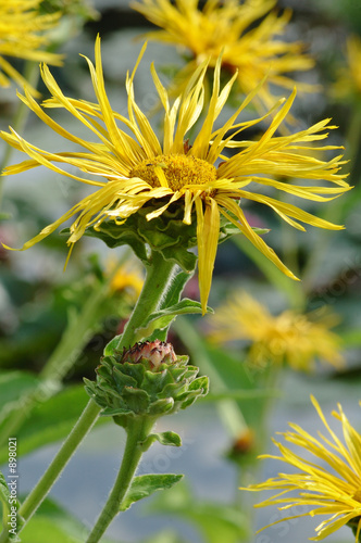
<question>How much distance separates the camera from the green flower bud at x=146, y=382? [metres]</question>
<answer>0.280 m.</answer>
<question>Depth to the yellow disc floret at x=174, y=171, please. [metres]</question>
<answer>0.292 m.</answer>
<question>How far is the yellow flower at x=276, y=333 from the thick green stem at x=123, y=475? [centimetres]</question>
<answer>36.8 cm.</answer>
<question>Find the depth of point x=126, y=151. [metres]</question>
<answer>0.301 m.</answer>
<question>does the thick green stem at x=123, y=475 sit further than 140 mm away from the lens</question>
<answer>Yes.</answer>
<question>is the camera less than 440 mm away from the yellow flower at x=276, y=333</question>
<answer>No.</answer>
